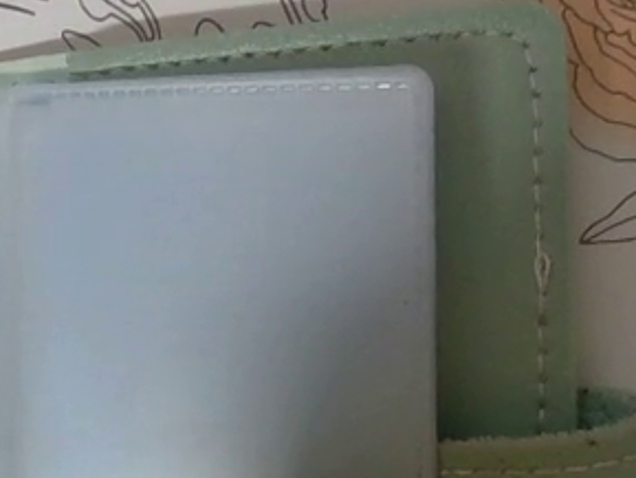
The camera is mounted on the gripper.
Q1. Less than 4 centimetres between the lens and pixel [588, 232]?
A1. no

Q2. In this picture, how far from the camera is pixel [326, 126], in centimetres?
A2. roughly 9.4 centimetres

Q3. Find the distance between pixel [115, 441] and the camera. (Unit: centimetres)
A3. roughly 10.2 centimetres

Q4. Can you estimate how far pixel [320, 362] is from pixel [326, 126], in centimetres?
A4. roughly 2.6 centimetres

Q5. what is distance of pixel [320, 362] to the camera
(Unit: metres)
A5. roughly 0.094 metres

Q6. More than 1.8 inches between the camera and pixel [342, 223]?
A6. yes

